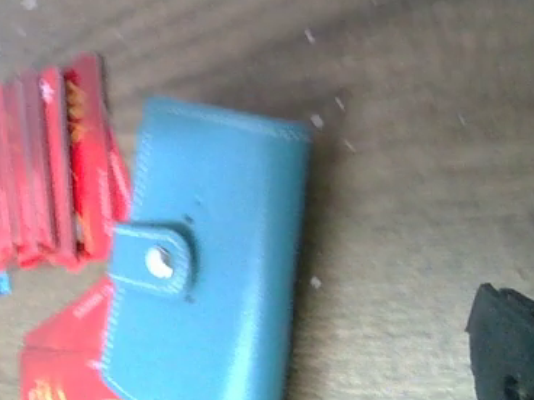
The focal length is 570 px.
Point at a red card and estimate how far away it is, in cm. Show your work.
Location: (89, 123)
Opposite edges: (83, 55), (97, 258)
Span in pixels = √((97 − 83)² + (258 − 55)²) = 203 px
Physical span ≈ 9.0 cm
Depth = focal length × physical span ÷ span in pixels = 570 × 9.0 ÷ 203 = 25.3 cm
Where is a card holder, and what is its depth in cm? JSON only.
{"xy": [205, 251], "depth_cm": 17.4}
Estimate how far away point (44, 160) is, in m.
0.260
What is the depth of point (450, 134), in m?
0.150
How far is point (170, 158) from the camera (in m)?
0.189
